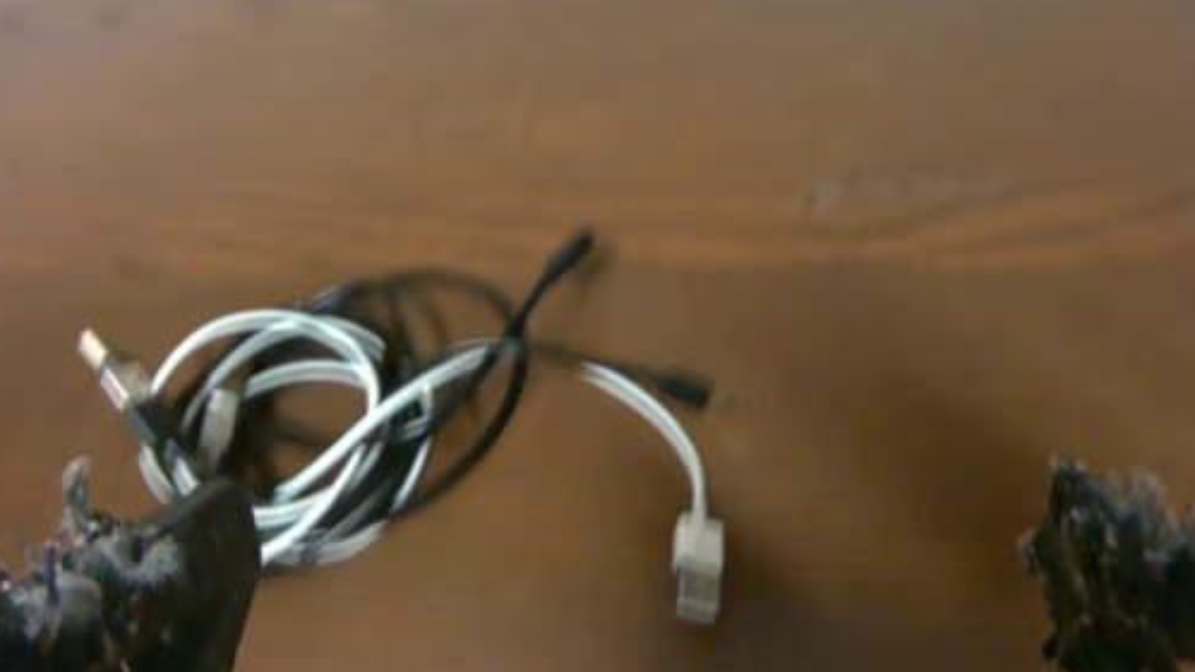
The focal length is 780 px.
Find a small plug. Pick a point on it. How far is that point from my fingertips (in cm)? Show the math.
Where the fingertips would meet: pixel (629, 566), depth ~ 9.5 cm
Small plug: pixel (699, 531), depth ~ 22.9 cm
Ahead = object depth - fingertip depth = 22.9 - 9.5 = 13.4 cm
Right of the fingertips ~ 2.0 cm
Down from the fingertips ~ 3.9 cm
Straight-line distance = sqrt(ahead**2 + right**2 + down**2) = sqrt(13.4**2 + 2.0**2 + 3.9**2) = 14.1 cm
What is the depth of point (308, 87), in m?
0.429
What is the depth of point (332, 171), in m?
0.374
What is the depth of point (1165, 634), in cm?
7.4
